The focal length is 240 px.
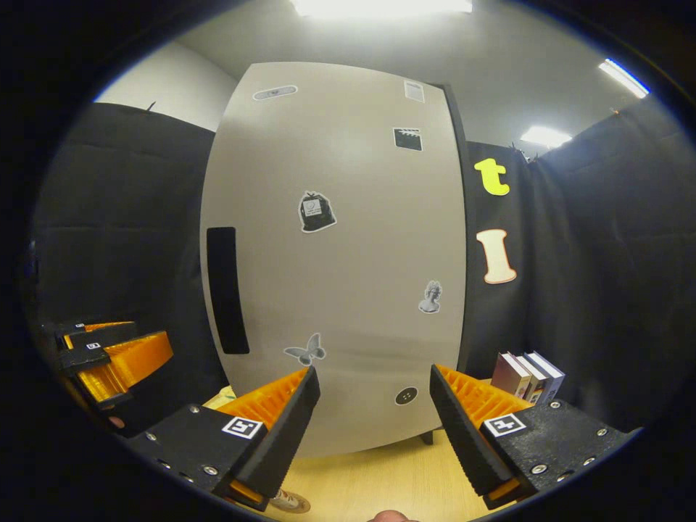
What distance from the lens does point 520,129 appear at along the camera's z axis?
111.9 cm

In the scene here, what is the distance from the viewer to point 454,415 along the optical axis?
7.8 cm

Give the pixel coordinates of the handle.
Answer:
[227,290]

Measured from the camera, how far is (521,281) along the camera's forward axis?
72.6 cm

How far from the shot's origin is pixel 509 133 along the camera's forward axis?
111.7 centimetres

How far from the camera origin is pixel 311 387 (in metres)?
0.132

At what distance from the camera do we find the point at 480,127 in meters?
1.125

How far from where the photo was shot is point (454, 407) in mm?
83

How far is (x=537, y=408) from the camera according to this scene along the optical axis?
0.052 metres

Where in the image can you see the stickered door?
(344, 254)
